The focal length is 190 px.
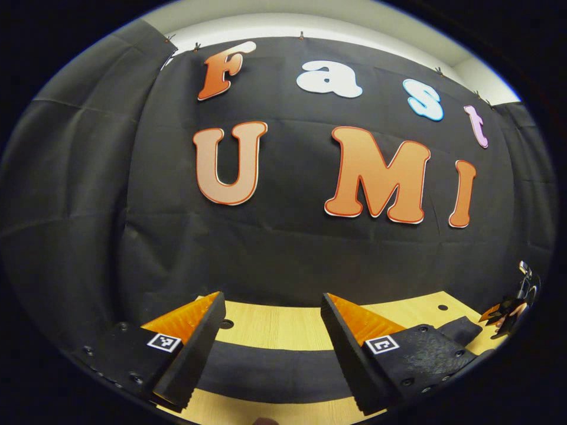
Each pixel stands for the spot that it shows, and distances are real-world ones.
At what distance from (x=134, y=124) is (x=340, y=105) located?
31.89 inches

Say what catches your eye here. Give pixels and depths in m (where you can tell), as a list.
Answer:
- jeans (275, 363)
- black cloth wall (281, 254): 0.640 m
- table (281, 324): 0.530 m

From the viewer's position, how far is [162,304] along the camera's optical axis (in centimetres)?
60.3

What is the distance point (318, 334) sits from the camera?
47.6cm

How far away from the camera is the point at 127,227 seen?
1.903 ft

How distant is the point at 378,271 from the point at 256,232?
482 mm

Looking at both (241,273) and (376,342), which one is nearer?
(376,342)

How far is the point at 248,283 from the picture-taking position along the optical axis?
0.670 m

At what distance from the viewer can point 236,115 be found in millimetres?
601

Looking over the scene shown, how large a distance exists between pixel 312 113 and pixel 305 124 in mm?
58

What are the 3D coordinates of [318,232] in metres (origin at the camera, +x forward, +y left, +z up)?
(0.613, -0.117, -0.074)

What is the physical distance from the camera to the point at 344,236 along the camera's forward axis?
1.987 feet

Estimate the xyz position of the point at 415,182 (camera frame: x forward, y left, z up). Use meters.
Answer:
(0.531, -0.457, 0.120)

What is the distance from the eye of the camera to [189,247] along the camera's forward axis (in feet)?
2.248

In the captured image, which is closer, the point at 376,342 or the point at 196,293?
the point at 376,342

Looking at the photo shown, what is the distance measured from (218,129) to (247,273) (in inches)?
24.68

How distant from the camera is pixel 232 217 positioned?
0.655 m
